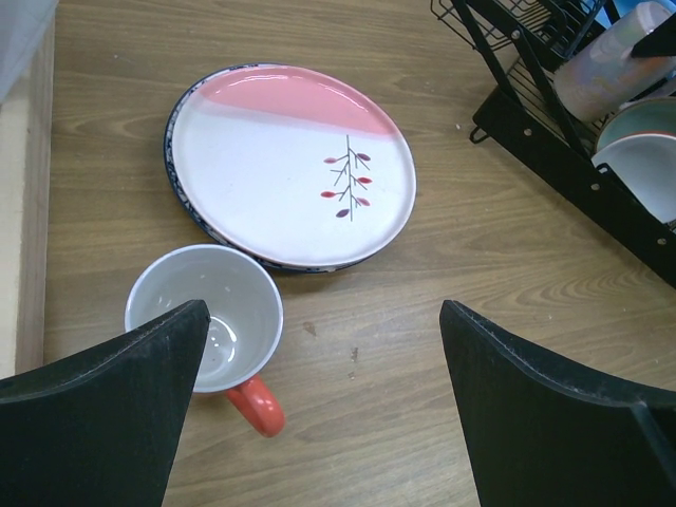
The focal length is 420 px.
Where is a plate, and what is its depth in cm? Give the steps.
Location: (292, 169)
Endpoints: (173, 109), (405, 222)
Size in the image = √((405 - 173)² + (222 - 109)²) = 258 px
Physical size ≈ 21.1 cm
Depth = focal length · physical size / size in the image = 420 · 21.1 / 258 = 34.3 cm
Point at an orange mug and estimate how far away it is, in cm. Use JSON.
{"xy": [214, 274], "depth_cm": 25.5}
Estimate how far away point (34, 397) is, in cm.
6.7
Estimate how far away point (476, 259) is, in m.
0.431
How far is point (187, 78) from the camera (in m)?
0.399
